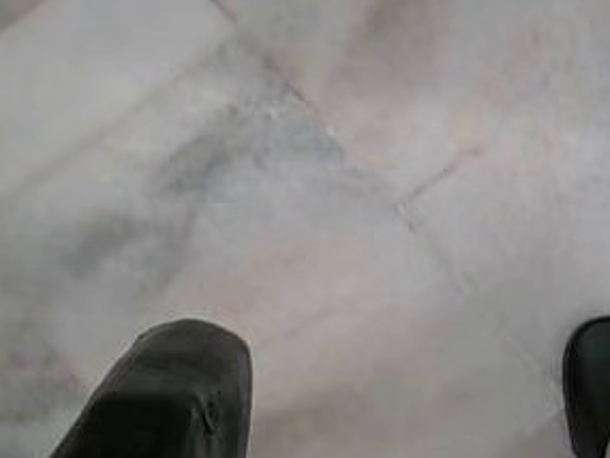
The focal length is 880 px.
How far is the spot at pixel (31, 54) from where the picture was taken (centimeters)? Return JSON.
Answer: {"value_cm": 73.4}
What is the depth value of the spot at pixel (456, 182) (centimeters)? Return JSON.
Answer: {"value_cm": 63.7}
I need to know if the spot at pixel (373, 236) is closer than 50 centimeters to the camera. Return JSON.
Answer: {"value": false}
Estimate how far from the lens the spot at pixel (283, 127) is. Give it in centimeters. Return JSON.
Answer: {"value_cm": 67.3}
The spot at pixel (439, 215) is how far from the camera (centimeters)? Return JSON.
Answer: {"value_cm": 63.9}
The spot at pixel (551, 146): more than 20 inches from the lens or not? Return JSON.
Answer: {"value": true}
